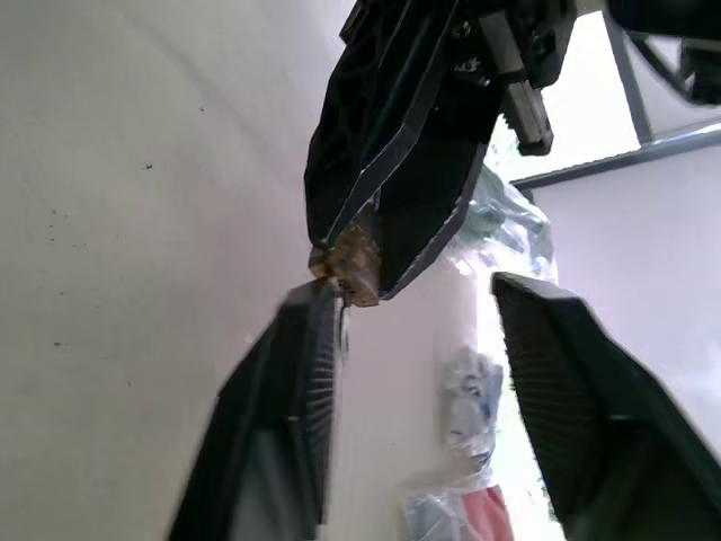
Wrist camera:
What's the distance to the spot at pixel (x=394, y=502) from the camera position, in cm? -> The spot at pixel (x=394, y=502) sits about 31.2 cm away.
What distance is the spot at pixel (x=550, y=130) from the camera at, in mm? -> Roughly 146 mm.
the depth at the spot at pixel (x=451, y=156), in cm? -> Around 12.5 cm.
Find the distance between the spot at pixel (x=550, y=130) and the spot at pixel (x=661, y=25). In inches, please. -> Straight line: 1.6 in.
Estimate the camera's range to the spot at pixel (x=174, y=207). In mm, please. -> Approximately 194 mm.
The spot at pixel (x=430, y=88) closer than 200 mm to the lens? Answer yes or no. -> Yes.
